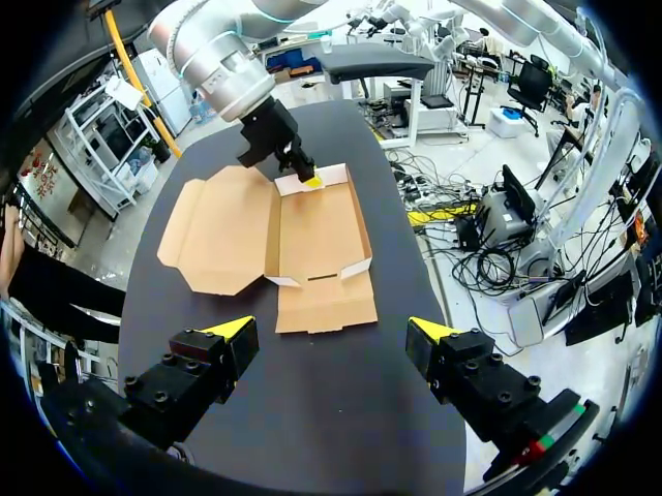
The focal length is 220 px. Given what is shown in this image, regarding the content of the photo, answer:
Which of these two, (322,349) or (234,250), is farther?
(234,250)

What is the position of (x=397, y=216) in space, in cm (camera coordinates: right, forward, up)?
(10.9, 35.6, 4.4)

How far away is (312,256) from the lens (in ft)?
1.10

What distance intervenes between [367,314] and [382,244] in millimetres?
112

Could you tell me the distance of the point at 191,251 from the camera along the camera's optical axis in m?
0.29

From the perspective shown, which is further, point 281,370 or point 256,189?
point 256,189

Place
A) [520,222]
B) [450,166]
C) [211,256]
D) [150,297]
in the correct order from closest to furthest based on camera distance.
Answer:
[211,256], [150,297], [520,222], [450,166]

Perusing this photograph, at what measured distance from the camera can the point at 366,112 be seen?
76.45 inches

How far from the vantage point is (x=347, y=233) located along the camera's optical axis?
35.0 cm

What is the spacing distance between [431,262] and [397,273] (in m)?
0.83

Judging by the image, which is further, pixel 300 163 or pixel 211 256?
pixel 300 163

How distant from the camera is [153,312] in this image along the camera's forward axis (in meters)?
0.33

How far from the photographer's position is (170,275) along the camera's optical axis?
36.6 centimetres

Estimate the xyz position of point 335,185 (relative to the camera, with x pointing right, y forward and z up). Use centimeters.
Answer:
(0.5, 40.9, 10.9)

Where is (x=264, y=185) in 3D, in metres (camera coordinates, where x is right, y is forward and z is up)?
(-0.123, 0.371, 0.103)

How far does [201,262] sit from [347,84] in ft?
4.40

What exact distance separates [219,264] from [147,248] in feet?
1.15

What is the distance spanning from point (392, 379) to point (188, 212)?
0.40 metres

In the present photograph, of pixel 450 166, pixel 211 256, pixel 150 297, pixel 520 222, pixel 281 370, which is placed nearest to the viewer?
pixel 281 370

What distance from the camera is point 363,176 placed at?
41.7cm

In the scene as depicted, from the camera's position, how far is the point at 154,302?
0.34 meters

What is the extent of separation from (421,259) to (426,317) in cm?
8.9

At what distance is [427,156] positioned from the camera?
1530 millimetres
